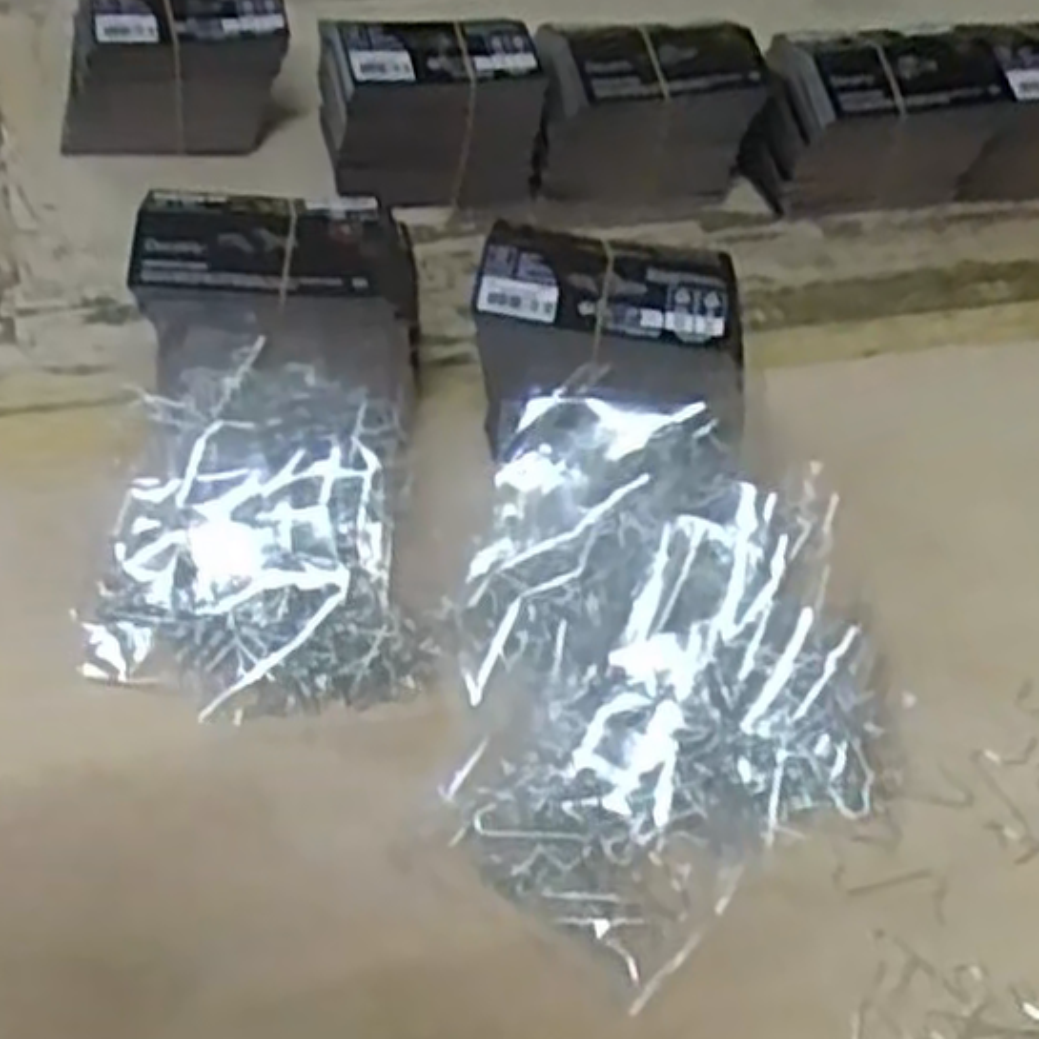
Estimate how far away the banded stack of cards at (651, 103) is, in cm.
72.1
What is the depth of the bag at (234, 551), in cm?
50.6
